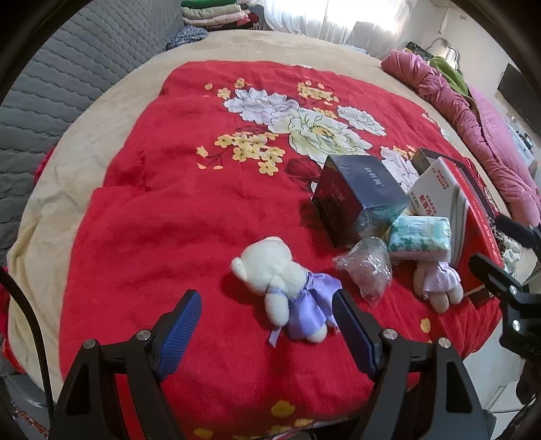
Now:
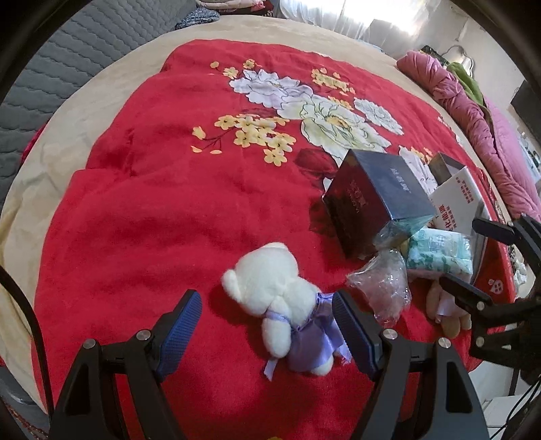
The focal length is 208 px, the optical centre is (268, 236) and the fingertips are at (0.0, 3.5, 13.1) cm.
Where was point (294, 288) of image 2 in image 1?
[288, 269]
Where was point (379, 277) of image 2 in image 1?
[361, 258]
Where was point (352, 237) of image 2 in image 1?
[337, 229]
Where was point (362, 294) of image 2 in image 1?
[348, 274]
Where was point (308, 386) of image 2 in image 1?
[307, 352]
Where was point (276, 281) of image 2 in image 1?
[274, 264]
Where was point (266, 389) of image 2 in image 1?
[271, 355]
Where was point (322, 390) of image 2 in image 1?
[320, 356]
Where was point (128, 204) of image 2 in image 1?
[147, 214]
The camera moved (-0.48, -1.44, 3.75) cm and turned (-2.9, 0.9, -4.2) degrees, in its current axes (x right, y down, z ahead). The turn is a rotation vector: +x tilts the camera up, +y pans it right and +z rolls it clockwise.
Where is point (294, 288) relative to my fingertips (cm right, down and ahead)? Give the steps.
Match in image 1: (288, 269)
Lens distortion: small
Without the rotation = (288, 269) rotated by (2.9, -0.9, 4.2) degrees = (283, 259)
Parallax in y = 259 - 288 = -29 px
Pixels from centre = 259 - 236 = 23 px
Depth = (focal length * move down - pixels from centre * move ahead) / parallax = (208 * (-1.44) - 23 * 3.75) / (-29) = (-299.52 - 86.25) / (-29) = -385.77 / (-29) = 13.3 cm
Right of the camera = (x - centre x) * depth / focal length = (294 - 268) * 13.3 / 208 = 1.7 cm
Down from the camera = (y - centre y) * depth / focal length = (288 - 236) * 13.3 / 208 = 3.3 cm
From the fingertips = (right, down, depth) - fingertips = (1.7, 3.3, 13.3) - (0.0, 3.5, 13.1) = (1.7, -0.2, 0.2) cm
Between the fingers? yes
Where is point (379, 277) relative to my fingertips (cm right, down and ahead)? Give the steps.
Match in image 1: (361, 258)
Lens distortion: too large to triangulate
Depth ~ 14.1 cm
Right of the camera ~ 8.5 cm
Down from the camera ~ 3.2 cm
From the fingertips = (right, down, depth) - fingertips = (8.5, 3.2, 14.1) - (0.0, 3.5, 13.1) = (8.5, -0.3, 1.0) cm
Between the fingers? no
